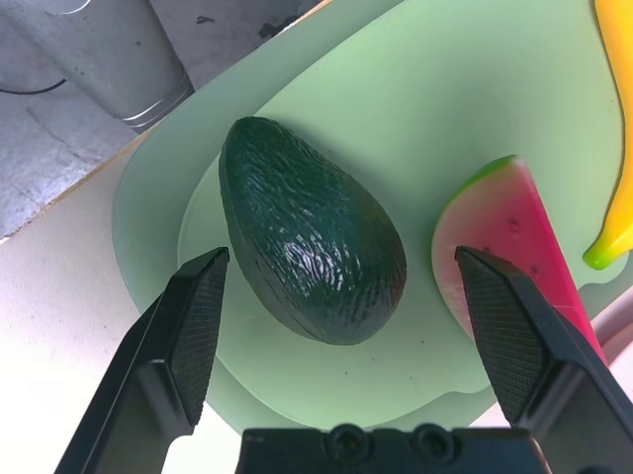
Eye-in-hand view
**Question:** Need depth of the avocado from the camera. [metres] Tell me briefly.
**Answer:** Looks like 0.131 m.

**Question:** I need the width of the avocado. [metres] Tell me briefly.
**Answer:** About 0.055 m, judging by the image.

